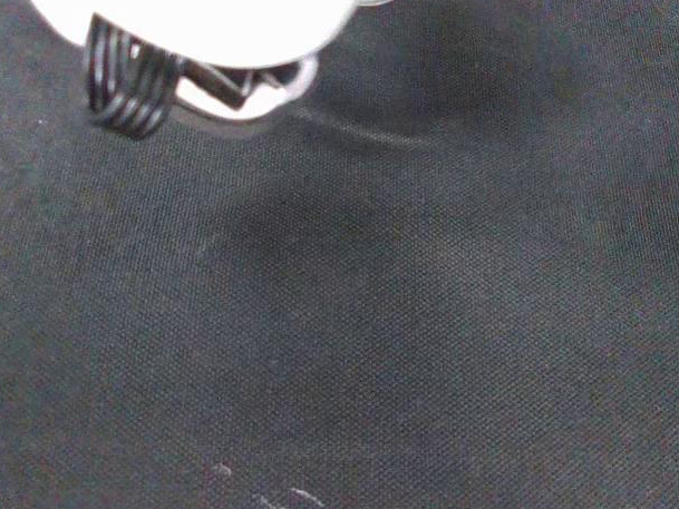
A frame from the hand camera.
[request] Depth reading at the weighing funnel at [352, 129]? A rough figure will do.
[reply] around 15 cm
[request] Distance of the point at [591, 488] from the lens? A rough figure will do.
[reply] around 12 cm
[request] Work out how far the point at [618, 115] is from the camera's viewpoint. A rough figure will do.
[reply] around 15 cm
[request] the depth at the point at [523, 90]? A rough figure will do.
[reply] around 15 cm
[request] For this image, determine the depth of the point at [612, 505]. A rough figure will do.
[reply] around 12 cm
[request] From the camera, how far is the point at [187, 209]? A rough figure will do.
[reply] around 14 cm
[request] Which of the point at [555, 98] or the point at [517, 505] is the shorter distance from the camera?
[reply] the point at [517, 505]
